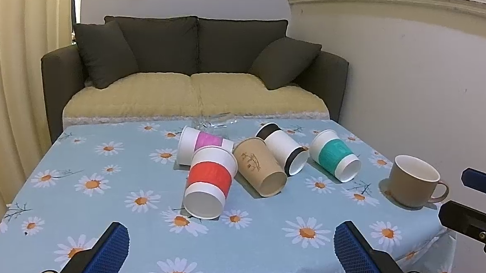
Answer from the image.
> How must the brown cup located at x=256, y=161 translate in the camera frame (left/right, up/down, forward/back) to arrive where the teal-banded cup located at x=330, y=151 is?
5.7 inches to the right; 0.6 inches up; 2.2 inches forward
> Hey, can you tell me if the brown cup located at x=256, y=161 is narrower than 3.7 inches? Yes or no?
yes
